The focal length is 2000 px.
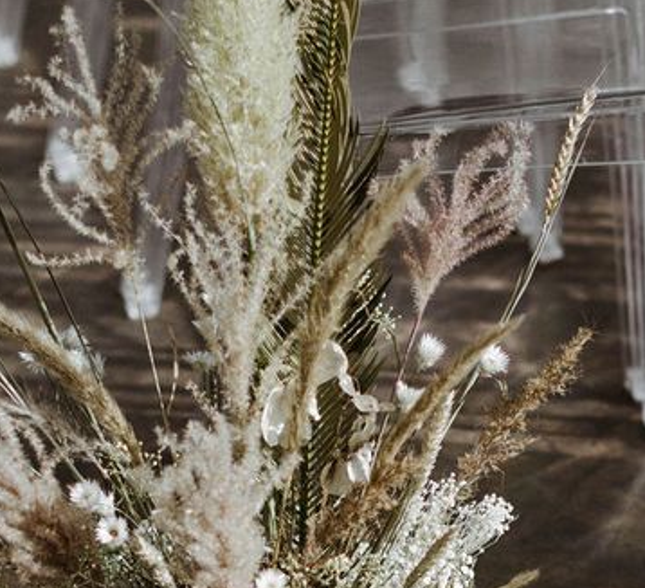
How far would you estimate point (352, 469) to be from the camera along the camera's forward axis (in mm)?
1750

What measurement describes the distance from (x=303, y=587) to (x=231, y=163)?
0.41 meters

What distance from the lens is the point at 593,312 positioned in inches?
110

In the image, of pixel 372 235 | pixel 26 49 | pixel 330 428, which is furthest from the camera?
pixel 26 49

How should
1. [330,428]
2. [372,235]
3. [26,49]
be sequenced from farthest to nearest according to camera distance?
1. [26,49]
2. [330,428]
3. [372,235]

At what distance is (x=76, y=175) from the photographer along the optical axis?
3223 mm

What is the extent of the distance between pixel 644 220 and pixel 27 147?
1.27m

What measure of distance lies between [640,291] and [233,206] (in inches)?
39.9

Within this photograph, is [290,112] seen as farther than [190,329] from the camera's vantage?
No

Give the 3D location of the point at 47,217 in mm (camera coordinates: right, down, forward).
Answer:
(-436, -122, 3172)

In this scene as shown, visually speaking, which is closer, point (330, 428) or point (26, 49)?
point (330, 428)

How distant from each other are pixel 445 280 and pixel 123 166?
121 cm

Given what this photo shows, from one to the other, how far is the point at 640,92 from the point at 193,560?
696mm

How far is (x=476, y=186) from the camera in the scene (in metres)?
2.29

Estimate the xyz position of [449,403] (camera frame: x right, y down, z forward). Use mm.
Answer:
(116, 100, 1831)

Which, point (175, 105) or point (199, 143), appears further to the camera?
point (175, 105)

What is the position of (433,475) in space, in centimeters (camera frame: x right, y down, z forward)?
(13, 21, 234)

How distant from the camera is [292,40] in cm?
157

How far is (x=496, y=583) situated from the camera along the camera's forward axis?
2.22m

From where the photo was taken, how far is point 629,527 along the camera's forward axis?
232cm

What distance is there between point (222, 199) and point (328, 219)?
0.38 ft

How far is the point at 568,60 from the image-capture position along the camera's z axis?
7.16ft

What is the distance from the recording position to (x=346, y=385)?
173 cm
